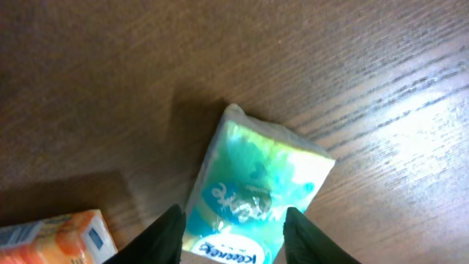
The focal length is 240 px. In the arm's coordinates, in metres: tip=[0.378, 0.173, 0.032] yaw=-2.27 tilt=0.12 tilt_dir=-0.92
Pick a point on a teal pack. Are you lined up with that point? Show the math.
Teal pack: at (266, 168)
Spot straight below the gripper: (231, 204)
Gap right in the image ≈ 0.014 m
Gap up in the image ≈ 0.018 m
Image right, in the arm's axes = (cos(yaw), sin(yaw)) = (cos(-2.27), sin(-2.27)) = (-0.644, -0.765)
Image up, in the arm's axes = (-sin(yaw), cos(yaw)) = (0.765, -0.644)
Move = gap right * image right + gap up * image up = 0.014 * (-0.644, -0.765) + 0.018 * (0.765, -0.644) = (0.005, -0.022) m
New position = tip + move = (0.378, 0.173) + (0.005, -0.022) = (0.383, 0.151) m
Length of the move = sqrt(0.005^2 + (-0.022)^2) = 0.023 m
Lined up (within 0.02 m)? 0.023 >= 0.02, so no
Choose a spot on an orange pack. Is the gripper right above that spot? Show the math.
Orange pack: at (67, 238)
Spot straight below the gripper: (231, 204)
Gap right in the image ≈ -0.082 m
Gap up in the image ≈ -0.024 m
Image right, in the arm's axes = (cos(yaw), sin(yaw)) = (cos(-2.27), sin(-2.27)) = (-0.644, -0.765)
Image up, in the arm's axes = (-sin(yaw), cos(yaw)) = (0.765, -0.644)
Move = gap right * image right + gap up * image up = -0.082 * (-0.644, -0.765) + (-0.024) * (0.765, -0.644) = (0.034, 0.078) m
New position = tip + move = (0.378, 0.173) + (0.034, 0.078) = (0.412, 0.251) m
Length of the move = sqrt(0.034^2 + 0.078^2) = 0.085 m
Lined up (within 0.02 m)? 0.085 >= 0.02, so no
